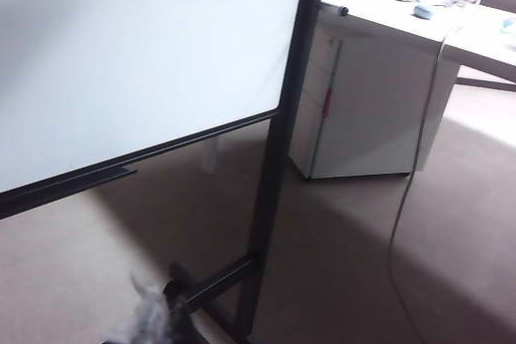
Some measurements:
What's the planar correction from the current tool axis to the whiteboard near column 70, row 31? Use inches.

left by 5.3 inches; down by 2.0 inches

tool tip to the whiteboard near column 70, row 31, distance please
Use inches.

15.9 inches

